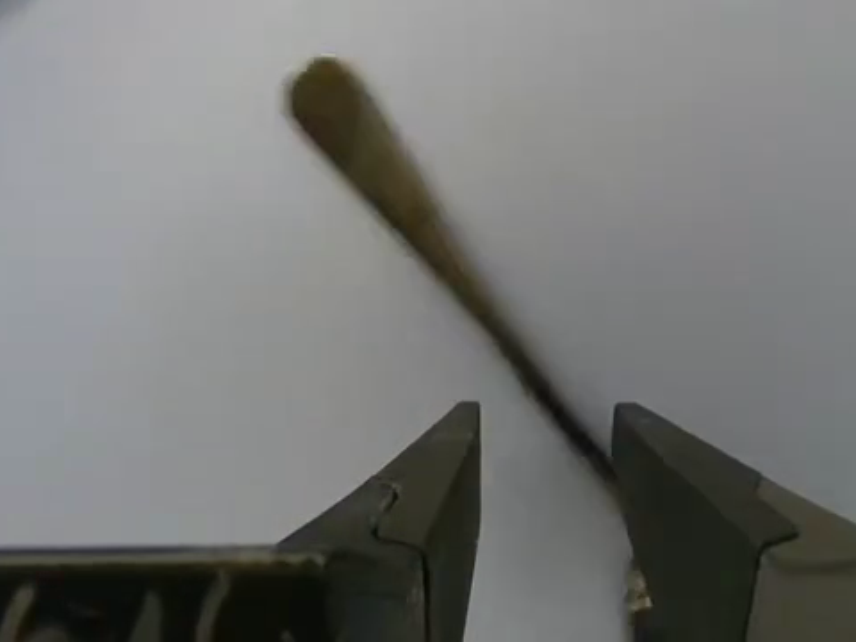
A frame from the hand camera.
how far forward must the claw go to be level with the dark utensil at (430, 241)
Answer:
Still 2.6 centimeters.
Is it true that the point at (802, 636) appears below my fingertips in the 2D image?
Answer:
Yes.
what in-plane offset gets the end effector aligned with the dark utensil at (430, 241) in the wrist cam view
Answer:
2.4 centimeters to the left and 3.0 centimeters up, roughly.
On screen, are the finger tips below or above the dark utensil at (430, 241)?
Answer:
The finger tips appear below the dark utensil at (430, 241) in the image.
